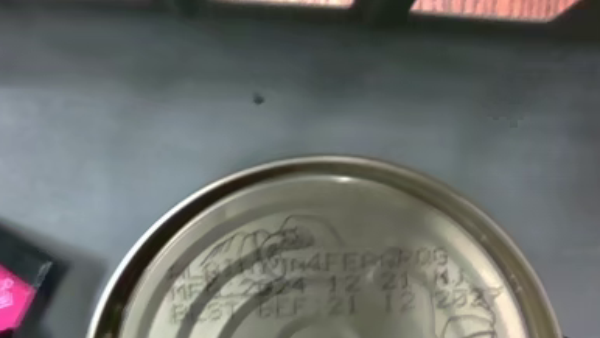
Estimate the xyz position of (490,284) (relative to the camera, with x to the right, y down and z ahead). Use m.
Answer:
(0.030, 0.018, 0.082)

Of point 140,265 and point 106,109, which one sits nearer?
point 140,265

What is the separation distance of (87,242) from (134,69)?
0.130 feet

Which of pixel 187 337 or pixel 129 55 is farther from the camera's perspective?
pixel 129 55

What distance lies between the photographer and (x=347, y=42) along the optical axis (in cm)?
10.7

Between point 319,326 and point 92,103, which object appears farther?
point 92,103

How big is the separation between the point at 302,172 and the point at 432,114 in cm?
4.1

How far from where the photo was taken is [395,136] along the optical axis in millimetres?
110

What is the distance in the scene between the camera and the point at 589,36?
0.101 m

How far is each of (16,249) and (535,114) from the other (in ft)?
0.375

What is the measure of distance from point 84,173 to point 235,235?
0.048m

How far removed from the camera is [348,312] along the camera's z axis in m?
0.081

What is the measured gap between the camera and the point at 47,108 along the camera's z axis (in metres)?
0.108

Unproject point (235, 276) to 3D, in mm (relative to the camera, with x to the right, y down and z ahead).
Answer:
(-11, 17, 81)

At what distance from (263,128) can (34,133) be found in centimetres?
5.1

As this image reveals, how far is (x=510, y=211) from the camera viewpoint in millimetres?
113

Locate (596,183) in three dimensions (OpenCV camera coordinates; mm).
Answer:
(65, 3, 113)

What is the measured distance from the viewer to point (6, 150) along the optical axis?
0.108m

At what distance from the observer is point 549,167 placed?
4.42 inches

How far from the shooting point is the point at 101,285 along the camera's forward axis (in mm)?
110
